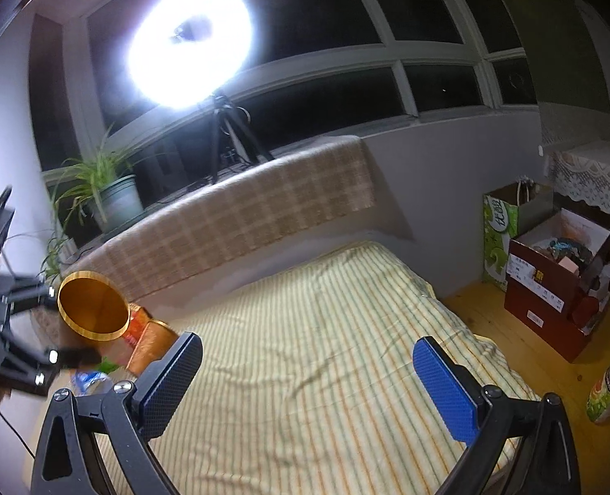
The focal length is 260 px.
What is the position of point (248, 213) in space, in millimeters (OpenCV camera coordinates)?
(-96, -59, 429)

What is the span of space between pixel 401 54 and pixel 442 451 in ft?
5.081

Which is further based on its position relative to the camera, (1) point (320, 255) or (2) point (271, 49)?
(2) point (271, 49)

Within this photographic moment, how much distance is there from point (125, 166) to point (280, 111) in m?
0.765

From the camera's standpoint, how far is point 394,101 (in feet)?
3.747

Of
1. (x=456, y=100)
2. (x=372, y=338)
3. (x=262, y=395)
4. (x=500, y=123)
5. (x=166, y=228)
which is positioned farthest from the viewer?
(x=456, y=100)

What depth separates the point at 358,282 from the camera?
36.0 centimetres

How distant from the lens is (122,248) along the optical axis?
402 mm

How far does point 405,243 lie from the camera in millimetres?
517

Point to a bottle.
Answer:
(90,382)

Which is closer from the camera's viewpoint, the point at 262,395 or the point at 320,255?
the point at 262,395

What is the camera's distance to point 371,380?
213 mm

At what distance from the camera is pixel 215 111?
1.430 feet

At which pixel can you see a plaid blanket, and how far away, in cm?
(241,216), 42.9 cm

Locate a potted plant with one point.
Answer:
[109,196]

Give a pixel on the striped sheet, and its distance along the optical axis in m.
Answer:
(324, 345), 0.277 m

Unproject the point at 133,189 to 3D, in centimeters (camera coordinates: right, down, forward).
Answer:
(-42.4, -14.9, 51.8)

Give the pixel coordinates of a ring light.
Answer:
(188,43)

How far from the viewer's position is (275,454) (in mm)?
168

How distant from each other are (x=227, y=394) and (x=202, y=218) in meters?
0.290

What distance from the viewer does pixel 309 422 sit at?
19.2 centimetres

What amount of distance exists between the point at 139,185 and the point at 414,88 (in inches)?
61.01
